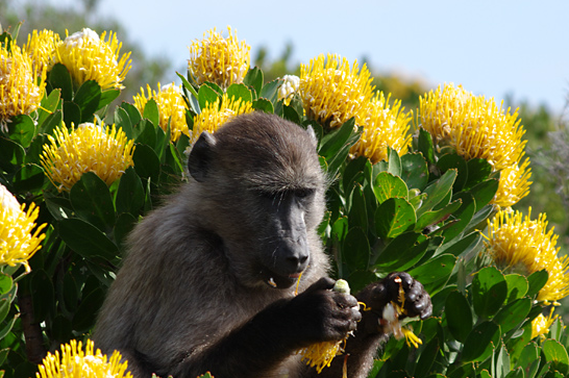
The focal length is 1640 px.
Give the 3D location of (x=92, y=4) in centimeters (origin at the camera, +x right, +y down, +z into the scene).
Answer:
(-543, -520, 4630)

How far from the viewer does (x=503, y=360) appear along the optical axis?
712cm

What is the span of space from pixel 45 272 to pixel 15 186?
474mm

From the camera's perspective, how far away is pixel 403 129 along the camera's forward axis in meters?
8.44

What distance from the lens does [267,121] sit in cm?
762

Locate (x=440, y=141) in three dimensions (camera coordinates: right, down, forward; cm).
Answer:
(78, -24, 819)

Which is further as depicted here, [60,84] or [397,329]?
[60,84]

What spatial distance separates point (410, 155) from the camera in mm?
7684

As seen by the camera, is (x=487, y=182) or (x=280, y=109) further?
(x=280, y=109)

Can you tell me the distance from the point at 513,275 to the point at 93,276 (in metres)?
2.42

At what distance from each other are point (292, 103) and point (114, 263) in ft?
4.76

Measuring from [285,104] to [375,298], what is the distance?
2.61m

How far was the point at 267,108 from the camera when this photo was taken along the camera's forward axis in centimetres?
852

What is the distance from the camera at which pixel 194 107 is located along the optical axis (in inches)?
344

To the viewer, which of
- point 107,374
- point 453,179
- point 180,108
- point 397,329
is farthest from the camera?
point 180,108

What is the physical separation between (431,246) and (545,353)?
2.29 ft

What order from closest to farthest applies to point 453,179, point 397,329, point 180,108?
point 397,329, point 453,179, point 180,108

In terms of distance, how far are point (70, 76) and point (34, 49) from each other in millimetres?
484

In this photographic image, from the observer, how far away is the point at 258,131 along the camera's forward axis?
24.7 ft

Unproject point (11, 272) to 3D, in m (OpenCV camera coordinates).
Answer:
(-0.92, 0.28, 5.49)

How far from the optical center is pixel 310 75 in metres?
8.42

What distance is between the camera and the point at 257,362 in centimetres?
635

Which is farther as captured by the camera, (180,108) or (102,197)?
(180,108)
